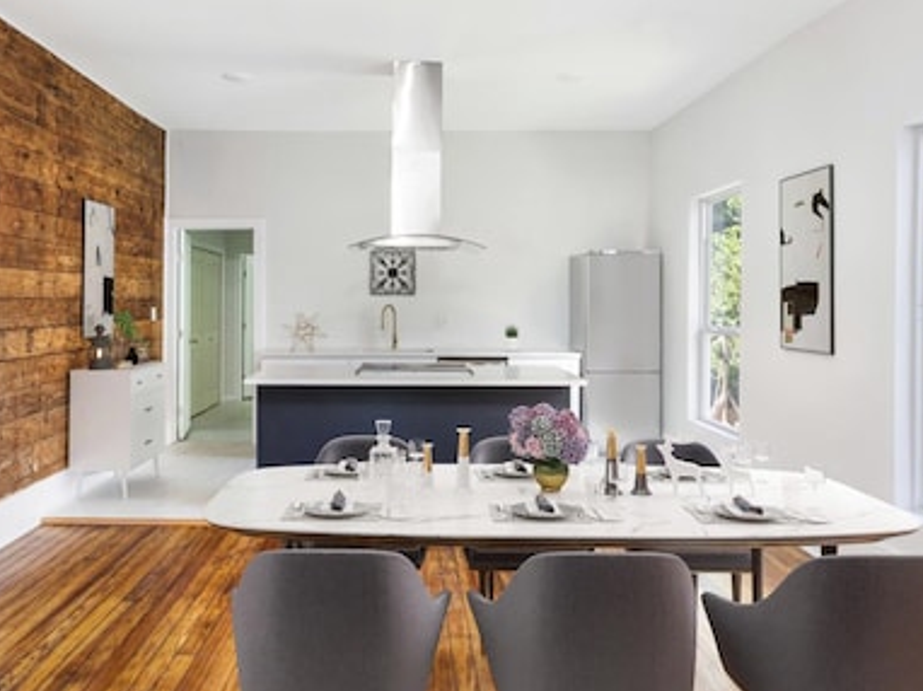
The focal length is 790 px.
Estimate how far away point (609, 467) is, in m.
2.614
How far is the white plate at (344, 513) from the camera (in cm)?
224.2
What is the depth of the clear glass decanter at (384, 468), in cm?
252.9
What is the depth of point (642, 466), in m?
2.539
